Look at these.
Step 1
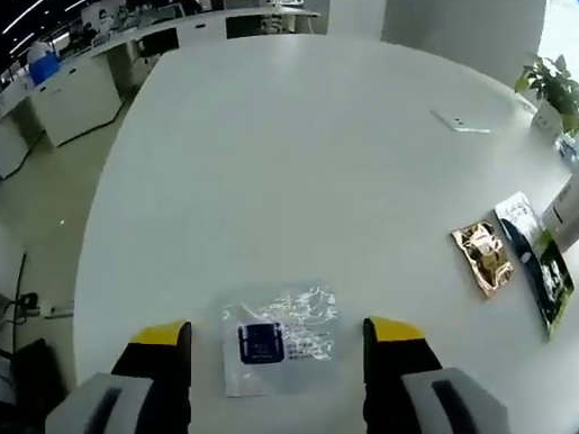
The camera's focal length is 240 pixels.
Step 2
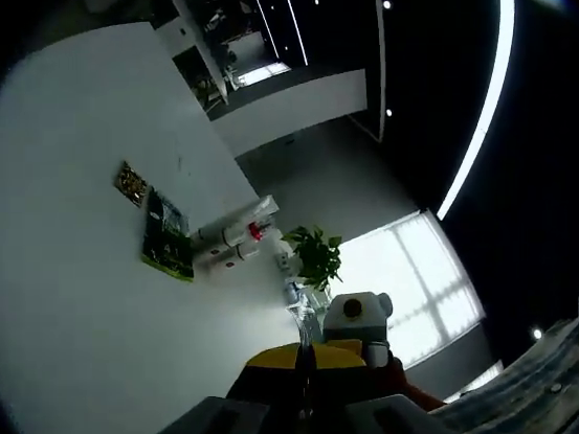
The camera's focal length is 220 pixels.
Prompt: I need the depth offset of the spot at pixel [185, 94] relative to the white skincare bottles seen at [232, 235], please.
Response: The gap is 33.7 cm.

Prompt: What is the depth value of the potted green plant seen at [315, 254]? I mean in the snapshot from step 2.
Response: The depth is 116.2 cm.

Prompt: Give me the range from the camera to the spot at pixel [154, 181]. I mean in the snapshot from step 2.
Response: I'd estimate 35.4 cm.

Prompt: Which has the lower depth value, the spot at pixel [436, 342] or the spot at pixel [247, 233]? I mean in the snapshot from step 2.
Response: The closer one is the spot at pixel [247, 233].

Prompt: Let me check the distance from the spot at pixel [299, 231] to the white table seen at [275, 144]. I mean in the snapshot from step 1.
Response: I get 9.9 cm.

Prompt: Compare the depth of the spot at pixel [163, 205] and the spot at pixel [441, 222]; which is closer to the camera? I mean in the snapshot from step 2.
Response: The spot at pixel [163, 205], I think.

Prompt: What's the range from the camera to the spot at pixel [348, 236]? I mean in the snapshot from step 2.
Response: Maybe 268.4 cm.

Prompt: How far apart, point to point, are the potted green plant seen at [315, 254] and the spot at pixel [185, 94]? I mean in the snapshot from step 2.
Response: Roughly 99.7 cm in a straight line.

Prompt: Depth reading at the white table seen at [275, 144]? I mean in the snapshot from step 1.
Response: Approximately 21.7 cm.

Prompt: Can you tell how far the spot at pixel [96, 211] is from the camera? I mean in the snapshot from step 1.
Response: The camera is 16.3 cm from the spot at pixel [96, 211].

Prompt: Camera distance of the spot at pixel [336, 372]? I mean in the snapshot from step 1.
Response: About 10.7 cm.

